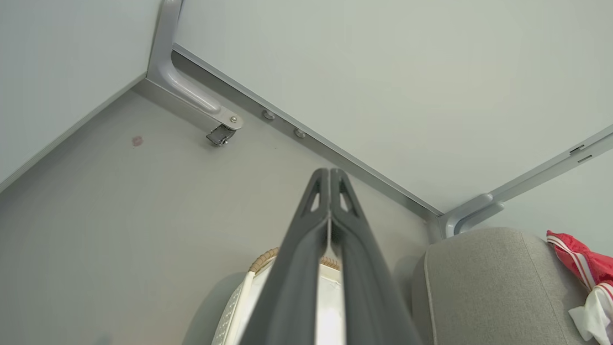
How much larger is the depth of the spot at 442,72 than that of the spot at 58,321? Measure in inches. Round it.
8 in.
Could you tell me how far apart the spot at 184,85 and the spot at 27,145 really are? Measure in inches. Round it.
11 in.
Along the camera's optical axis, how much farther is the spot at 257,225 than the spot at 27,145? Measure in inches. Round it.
10 in.
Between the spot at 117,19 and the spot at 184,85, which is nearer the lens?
The spot at 117,19.
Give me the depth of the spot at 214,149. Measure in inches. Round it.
25 in.
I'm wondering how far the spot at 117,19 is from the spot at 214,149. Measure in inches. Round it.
12 in.
